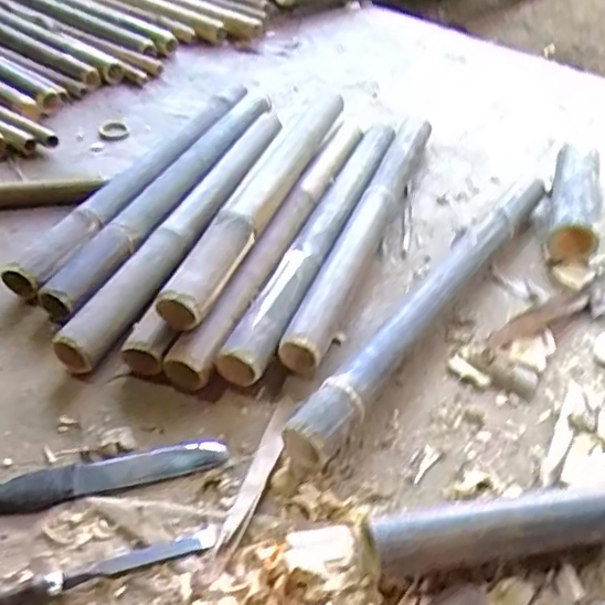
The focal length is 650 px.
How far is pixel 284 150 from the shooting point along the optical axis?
3.404 ft

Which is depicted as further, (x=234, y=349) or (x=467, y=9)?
(x=467, y=9)

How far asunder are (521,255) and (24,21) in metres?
1.039

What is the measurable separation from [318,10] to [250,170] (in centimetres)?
82.6

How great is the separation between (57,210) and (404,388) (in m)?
0.581

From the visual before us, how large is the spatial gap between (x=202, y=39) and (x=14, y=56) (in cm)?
38.1

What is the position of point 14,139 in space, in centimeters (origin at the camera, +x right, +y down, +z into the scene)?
(-47.5, -26.9, 107.1)

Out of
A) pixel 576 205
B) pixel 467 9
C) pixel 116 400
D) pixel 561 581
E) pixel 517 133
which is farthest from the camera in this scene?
pixel 467 9

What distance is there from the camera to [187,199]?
0.959 m

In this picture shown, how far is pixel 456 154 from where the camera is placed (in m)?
1.197

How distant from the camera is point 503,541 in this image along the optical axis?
60.0 centimetres

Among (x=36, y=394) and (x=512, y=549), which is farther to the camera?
(x=36, y=394)

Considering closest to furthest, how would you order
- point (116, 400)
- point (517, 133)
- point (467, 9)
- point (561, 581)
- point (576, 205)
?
point (561, 581)
point (116, 400)
point (576, 205)
point (517, 133)
point (467, 9)

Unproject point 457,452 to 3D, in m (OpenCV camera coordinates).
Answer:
(0.173, 0.166, 0.721)

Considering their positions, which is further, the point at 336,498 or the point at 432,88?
the point at 432,88

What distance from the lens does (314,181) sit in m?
1.006

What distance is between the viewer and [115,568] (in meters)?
0.595

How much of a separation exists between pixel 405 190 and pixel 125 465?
2.094 feet

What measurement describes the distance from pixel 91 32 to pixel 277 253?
735 millimetres

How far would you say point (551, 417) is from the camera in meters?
0.758

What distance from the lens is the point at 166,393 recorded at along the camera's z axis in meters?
0.751

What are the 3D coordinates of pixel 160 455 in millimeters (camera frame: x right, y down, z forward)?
(-152, 164, 693)

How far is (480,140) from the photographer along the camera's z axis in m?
1.246
